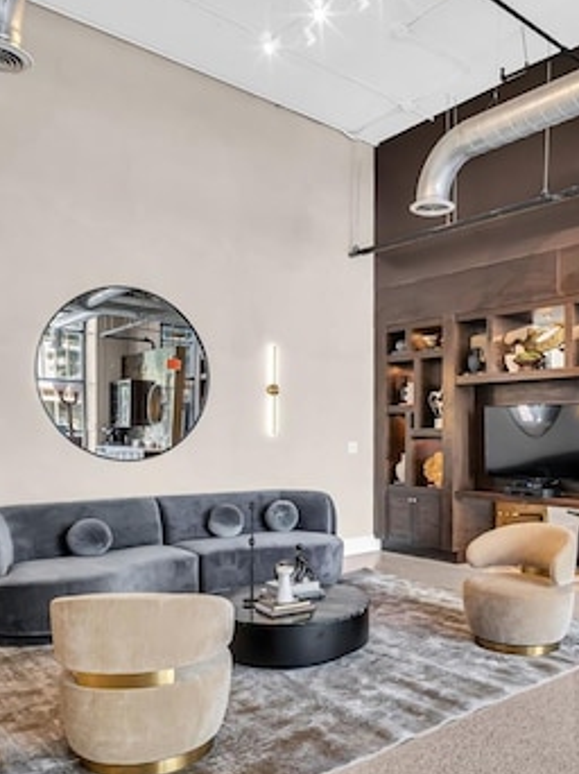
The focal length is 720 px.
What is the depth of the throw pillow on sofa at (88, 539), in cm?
548.2
